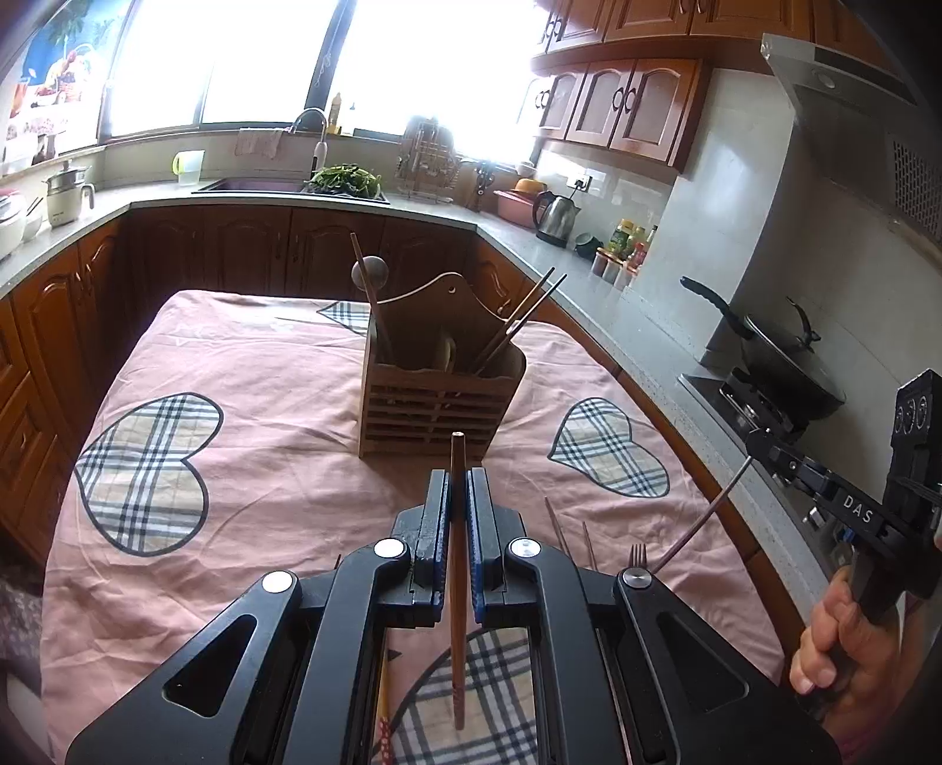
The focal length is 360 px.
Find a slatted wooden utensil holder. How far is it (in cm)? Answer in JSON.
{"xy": [438, 395], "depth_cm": 33.6}
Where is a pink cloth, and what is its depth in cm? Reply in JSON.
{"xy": [264, 471], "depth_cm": 30.7}
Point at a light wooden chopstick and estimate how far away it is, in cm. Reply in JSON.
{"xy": [458, 589], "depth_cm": 10.9}
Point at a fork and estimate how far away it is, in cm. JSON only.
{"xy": [638, 554], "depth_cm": 32.6}
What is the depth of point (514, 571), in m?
0.068
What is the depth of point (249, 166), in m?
1.317
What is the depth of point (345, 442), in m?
0.373
